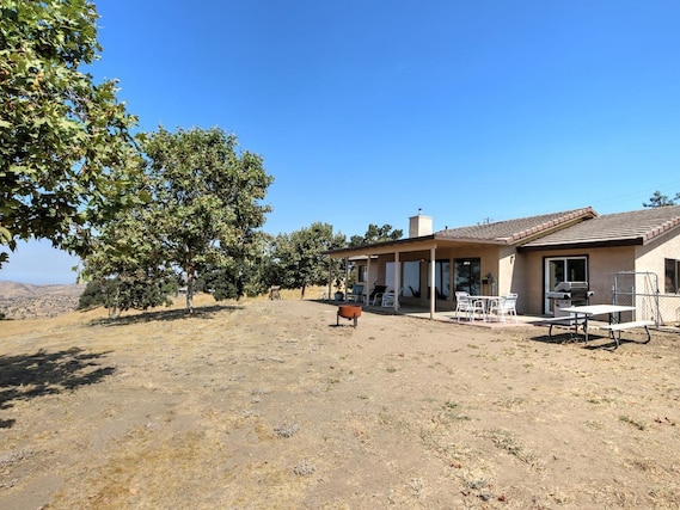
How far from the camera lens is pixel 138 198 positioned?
18.1 ft

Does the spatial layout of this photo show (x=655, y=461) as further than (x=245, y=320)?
No

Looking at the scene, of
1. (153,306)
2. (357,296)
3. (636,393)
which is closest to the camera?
(636,393)

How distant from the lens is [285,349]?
342 inches

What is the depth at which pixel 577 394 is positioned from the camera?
17.4 ft

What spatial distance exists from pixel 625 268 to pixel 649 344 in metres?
4.30

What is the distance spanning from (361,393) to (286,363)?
2238mm

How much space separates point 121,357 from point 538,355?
8.60 m

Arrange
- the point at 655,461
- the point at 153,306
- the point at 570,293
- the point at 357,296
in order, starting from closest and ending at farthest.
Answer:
the point at 655,461 → the point at 570,293 → the point at 357,296 → the point at 153,306

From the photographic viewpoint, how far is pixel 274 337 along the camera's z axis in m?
10.3

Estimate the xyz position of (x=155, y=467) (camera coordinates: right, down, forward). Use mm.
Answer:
(-1625, 1882, 3483)

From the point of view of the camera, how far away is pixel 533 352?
8083mm

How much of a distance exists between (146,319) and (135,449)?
1285cm

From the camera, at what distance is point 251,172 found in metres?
15.9

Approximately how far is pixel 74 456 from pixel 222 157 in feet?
44.8

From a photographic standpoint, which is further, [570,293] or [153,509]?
[570,293]

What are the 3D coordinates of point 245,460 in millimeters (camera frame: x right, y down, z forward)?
(-866, 1892, 3595)

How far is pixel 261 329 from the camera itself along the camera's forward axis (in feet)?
38.9

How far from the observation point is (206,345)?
931 cm

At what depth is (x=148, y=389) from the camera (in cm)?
584

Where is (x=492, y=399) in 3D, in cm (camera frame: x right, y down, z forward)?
(207, 196, 517)

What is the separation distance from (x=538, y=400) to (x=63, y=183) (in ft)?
22.8

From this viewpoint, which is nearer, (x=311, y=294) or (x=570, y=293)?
(x=570, y=293)
